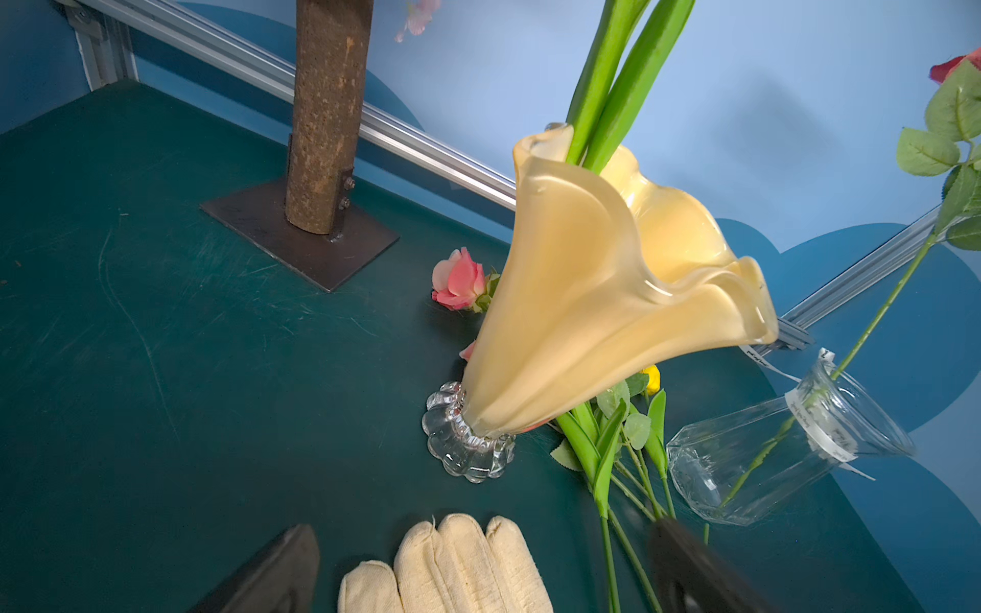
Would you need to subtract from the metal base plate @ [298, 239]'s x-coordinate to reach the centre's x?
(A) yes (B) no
B
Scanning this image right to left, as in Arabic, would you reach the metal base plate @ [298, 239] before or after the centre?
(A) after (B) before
A
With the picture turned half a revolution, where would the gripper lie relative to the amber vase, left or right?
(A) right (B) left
A
